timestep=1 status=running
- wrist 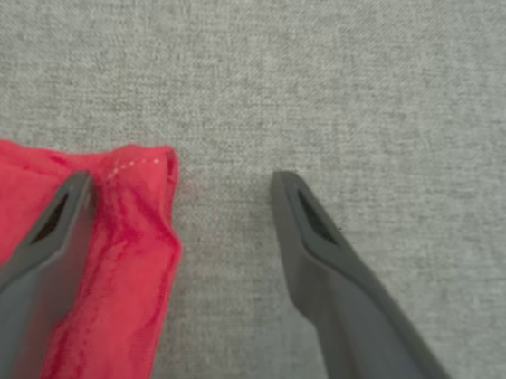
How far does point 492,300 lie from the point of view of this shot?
about 0.118 m

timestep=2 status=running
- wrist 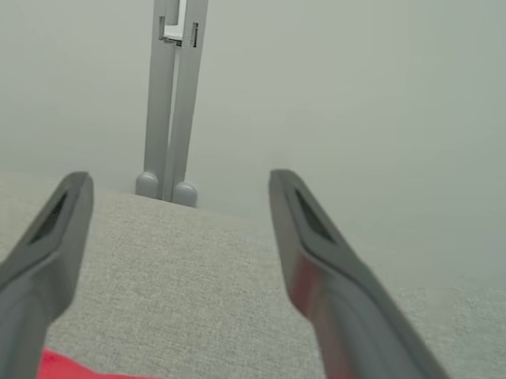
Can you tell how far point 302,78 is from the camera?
about 0.666 m

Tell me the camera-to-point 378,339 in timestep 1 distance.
about 0.073 m

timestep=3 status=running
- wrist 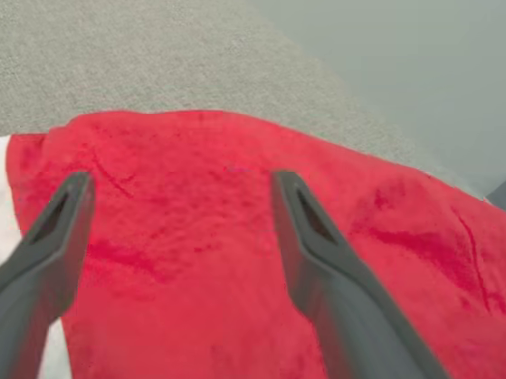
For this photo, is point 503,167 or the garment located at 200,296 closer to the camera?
the garment located at 200,296

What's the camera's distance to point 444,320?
about 0.192 m

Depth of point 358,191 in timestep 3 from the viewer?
about 0.196 m

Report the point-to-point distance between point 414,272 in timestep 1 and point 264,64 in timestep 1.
about 0.062 m

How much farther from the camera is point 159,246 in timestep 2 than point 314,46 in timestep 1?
0.252 m

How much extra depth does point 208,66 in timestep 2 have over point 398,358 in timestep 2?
about 0.594 m

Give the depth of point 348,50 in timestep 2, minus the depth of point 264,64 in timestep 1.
0.525 m

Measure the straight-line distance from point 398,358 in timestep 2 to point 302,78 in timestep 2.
about 0.625 m

